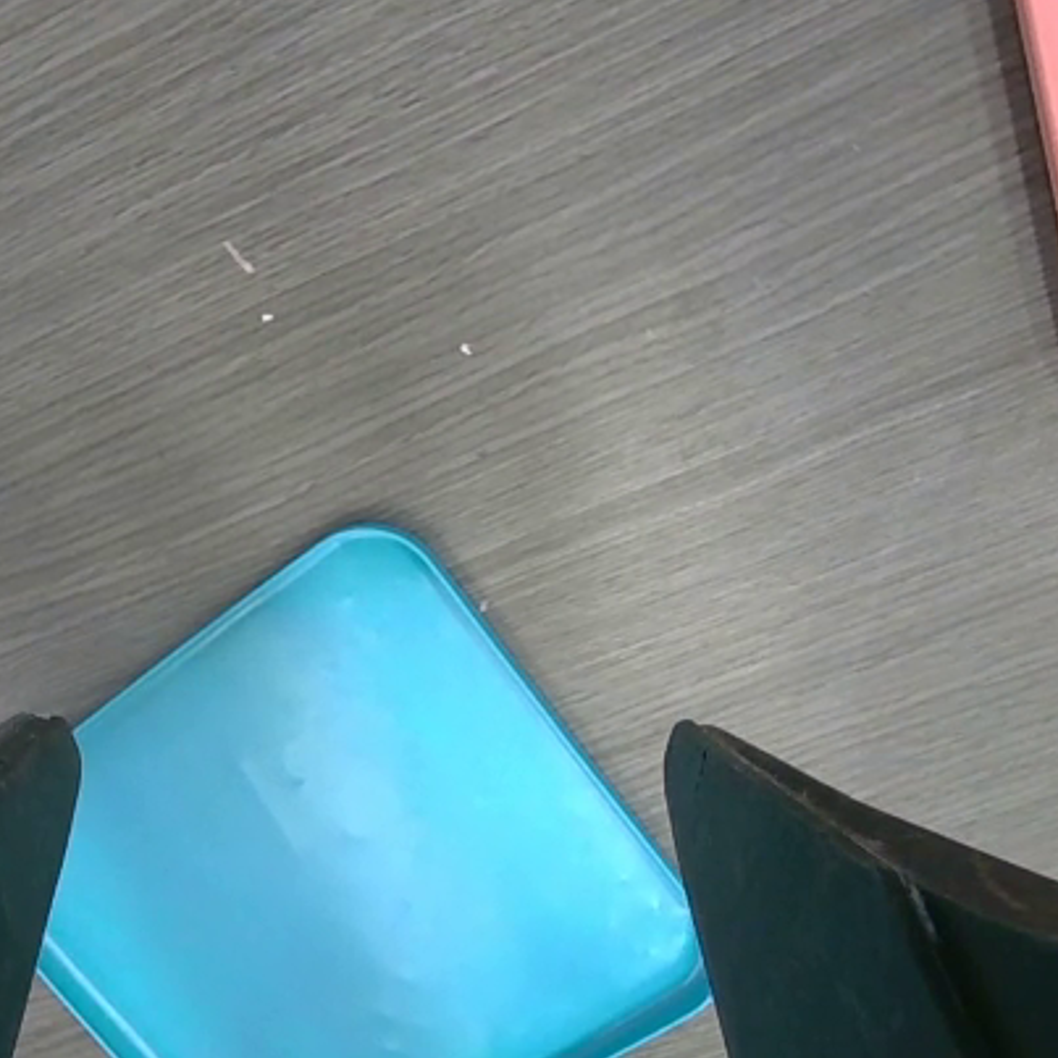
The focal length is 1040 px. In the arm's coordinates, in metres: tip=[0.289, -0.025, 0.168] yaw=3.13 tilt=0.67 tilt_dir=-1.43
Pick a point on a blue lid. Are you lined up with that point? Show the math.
Blue lid: at (363, 909)
Where the gripper would land, going straight down: (431, 564)
Offset right in the image ≈ -0.020 m
Offset up in the image ≈ -0.112 m
Image right, in the arm's axes = (cos(yaw), sin(yaw)) = (cos(3.13), sin(3.13)) = (-1.000, 0.012)
Image up, in the arm's axes = (-sin(yaw), cos(yaw)) = (-0.012, -1.000)
Move = offset right * image right + offset up * image up = -0.020 * (-1.000, 0.012) + (-0.112) * (-0.012, -1.000) = (0.021, 0.112) m
New position = tip + move = (0.289, -0.025) + (0.021, 0.112) = (0.310, 0.087) m
Distance to move = sqrt(0.021^2 + 0.112^2) = 0.114 m
Lined up (within 0.02 m)? 0.114 >= 0.02, so no
